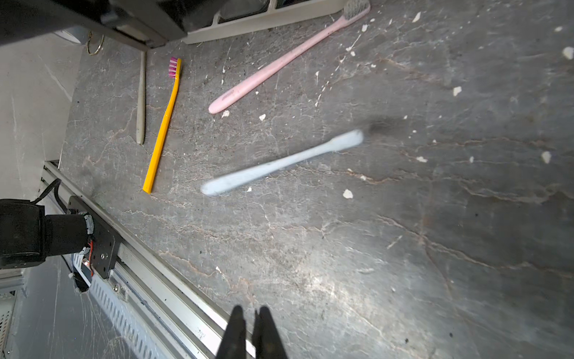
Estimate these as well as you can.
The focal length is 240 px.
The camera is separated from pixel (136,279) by 0.329 m.
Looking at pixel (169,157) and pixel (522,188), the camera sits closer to pixel (522,188).
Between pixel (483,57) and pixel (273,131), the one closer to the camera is pixel (483,57).
